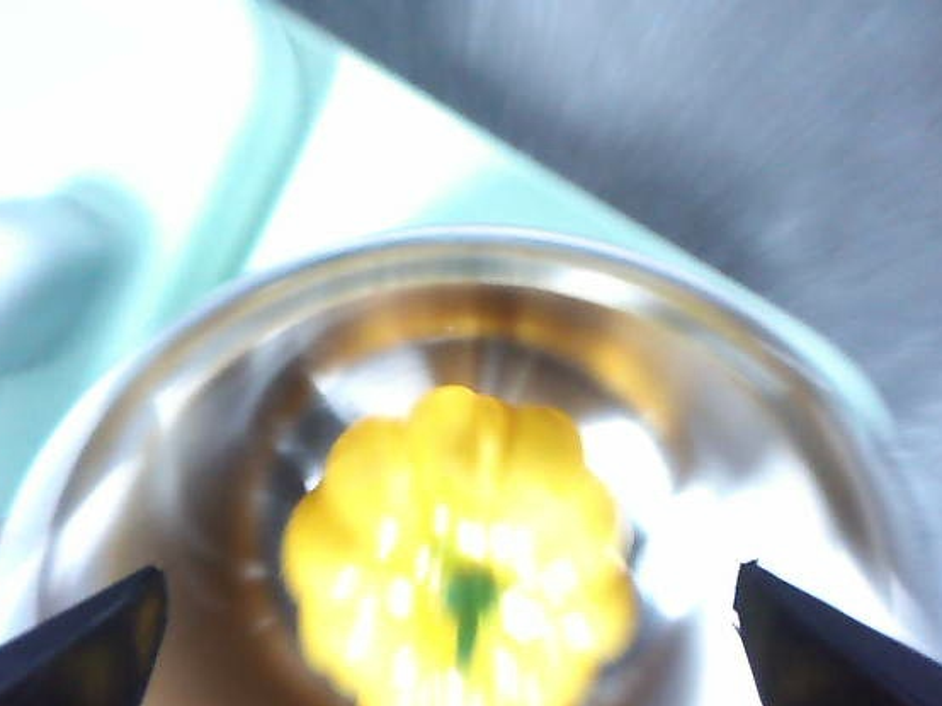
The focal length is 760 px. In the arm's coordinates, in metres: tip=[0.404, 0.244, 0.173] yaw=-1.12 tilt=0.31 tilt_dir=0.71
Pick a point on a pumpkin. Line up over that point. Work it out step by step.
Pumpkin: at (461, 587)
Where the gripper would land: (465, 542)
Gap right in the picture ≈ 0.000 m
Gap up in the picture ≈ -0.010 m
Picture right, in the arm's axes = (cos(yaw), sin(yaw)) = (cos(-1.12), sin(-1.12)) = (0.436, -0.900)
Picture up, in the arm's axes = (-sin(yaw), cos(yaw)) = (0.900, 0.436)
Move = gap right × picture right + gap up × picture up = 0.000 × (0.436, -0.900) + (-0.010) × (0.900, 0.436) = (-0.009, -0.004) m
New position = tip + move = (0.404, 0.244) + (-0.009, -0.004) = (0.395, 0.240) m
Distance to move = √((-0.009)² + (-0.004)²) = 0.010 m
Lined up before moving (within 0.02 m)? 0.010 < 0.02, so yes
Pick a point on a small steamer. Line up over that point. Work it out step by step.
Small steamer: at (196, 441)
Where the gripper would land: (465, 542)
Gap right in the picture ≈ -0.063 m
Gap up in the picture ≈ 0.016 m
Picture right, in the arm's axes = (cos(yaw), sin(yaw)) = (cos(-1.12), sin(-1.12)) = (0.436, -0.900)
Picture up, in the arm's axes = (-sin(yaw), cos(yaw)) = (0.900, 0.436)
Move = gap right × picture right + gap up × picture up = -0.063 × (0.436, -0.900) + 0.016 × (0.900, 0.436) = (-0.013, 0.064) m
New position = tip + move = (0.404, 0.244) + (-0.013, 0.064) = (0.391, 0.308) m
Distance to move = √((-0.013)² + 0.064²) = 0.065 m
Lined up before moving (within 0.02 m)? 0.065 ≥ 0.02, so no
